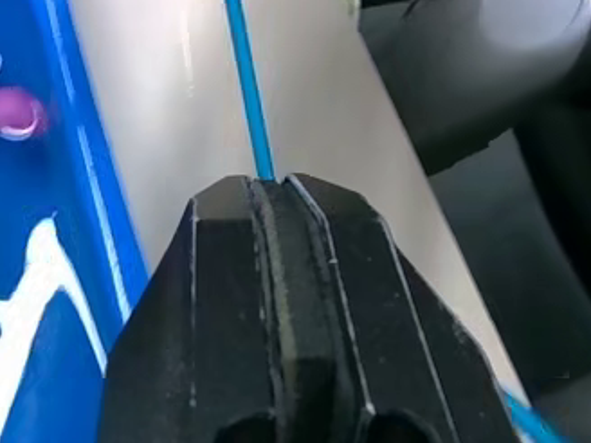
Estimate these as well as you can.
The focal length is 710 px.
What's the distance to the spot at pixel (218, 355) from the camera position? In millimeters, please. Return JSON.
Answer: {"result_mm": 59}
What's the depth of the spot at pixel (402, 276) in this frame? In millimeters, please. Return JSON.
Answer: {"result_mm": 70}
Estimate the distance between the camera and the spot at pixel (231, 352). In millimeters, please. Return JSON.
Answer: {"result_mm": 60}
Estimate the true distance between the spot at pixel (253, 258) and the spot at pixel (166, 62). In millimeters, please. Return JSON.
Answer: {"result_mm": 221}
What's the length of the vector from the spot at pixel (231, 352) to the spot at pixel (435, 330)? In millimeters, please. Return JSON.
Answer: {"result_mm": 19}
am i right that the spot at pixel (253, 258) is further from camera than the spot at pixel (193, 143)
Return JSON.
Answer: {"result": false}
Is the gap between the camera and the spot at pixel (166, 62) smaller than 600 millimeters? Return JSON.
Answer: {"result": true}
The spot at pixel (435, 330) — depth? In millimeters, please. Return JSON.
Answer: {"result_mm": 66}
